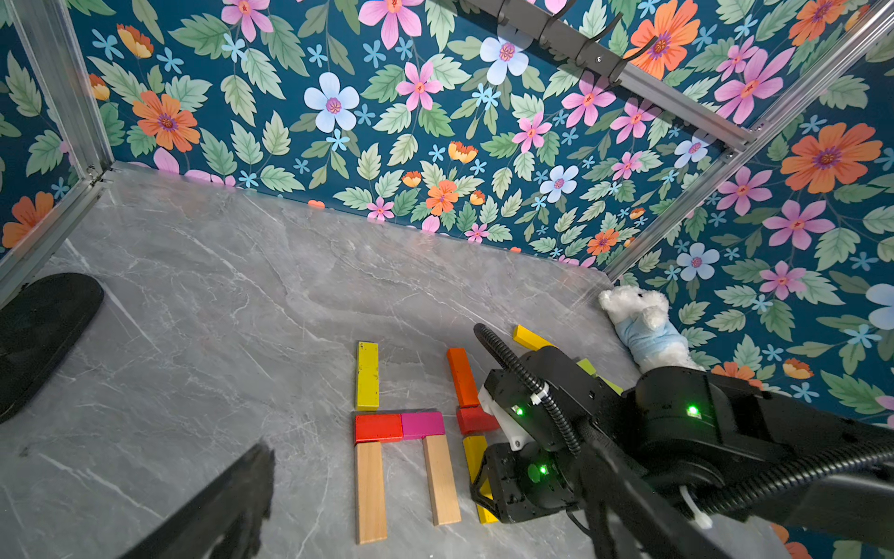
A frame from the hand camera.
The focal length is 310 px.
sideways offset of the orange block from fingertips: 46 mm right
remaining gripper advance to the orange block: 306 mm
